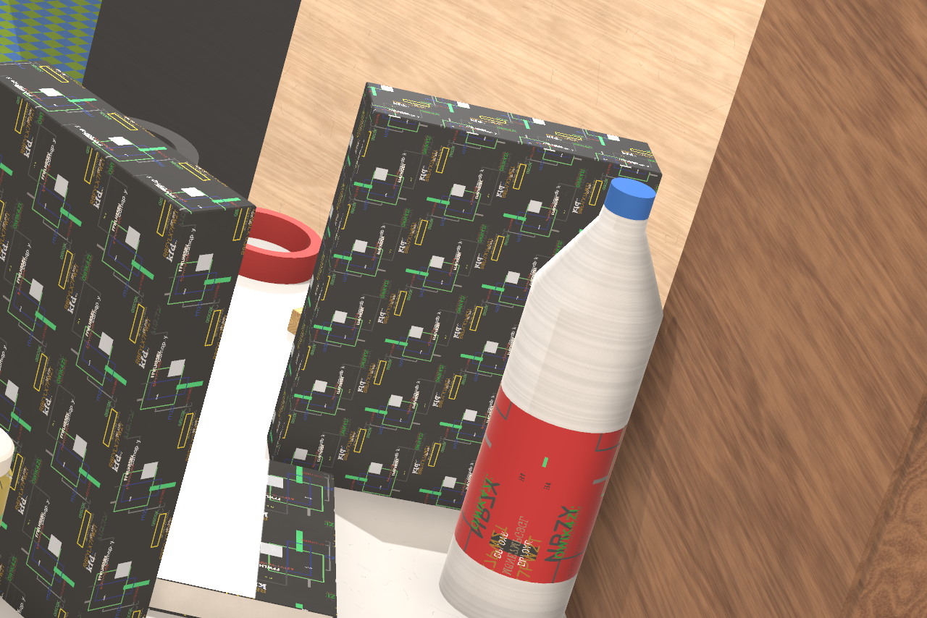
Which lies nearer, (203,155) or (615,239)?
(615,239)

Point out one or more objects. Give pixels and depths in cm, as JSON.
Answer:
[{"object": "box", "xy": [431, 285], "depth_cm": 206.2}]

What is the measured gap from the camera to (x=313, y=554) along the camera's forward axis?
1971 mm

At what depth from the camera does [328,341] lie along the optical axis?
2.07 meters

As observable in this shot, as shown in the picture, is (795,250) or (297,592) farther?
(297,592)

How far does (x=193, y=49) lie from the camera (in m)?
4.11

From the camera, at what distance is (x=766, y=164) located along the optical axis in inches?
71.85

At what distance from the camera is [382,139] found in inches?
79.18

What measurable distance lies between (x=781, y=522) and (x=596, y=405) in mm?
259

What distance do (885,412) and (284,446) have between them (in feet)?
2.04

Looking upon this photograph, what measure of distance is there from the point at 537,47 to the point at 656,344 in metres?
0.82

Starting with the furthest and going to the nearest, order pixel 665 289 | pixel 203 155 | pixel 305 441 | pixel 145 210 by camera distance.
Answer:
pixel 203 155 → pixel 665 289 → pixel 305 441 → pixel 145 210

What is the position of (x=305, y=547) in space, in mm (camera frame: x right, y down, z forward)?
(-104, 157, 1977)

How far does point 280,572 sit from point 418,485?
0.705ft

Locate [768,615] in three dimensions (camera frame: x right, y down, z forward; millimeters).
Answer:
(172, 174, 1696)

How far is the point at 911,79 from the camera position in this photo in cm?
163.4

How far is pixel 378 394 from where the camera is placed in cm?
209.3

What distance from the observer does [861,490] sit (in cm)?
160.1
